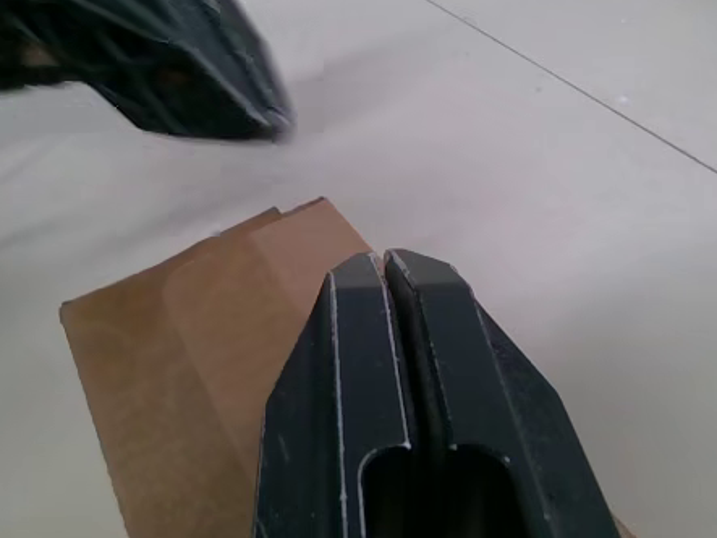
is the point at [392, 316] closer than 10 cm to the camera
yes
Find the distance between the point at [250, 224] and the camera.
13.5 cm
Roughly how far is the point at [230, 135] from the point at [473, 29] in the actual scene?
25.0 cm
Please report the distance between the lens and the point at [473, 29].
33.0 cm
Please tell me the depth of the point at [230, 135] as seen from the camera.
11.6 cm
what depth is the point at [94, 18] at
11.6 cm
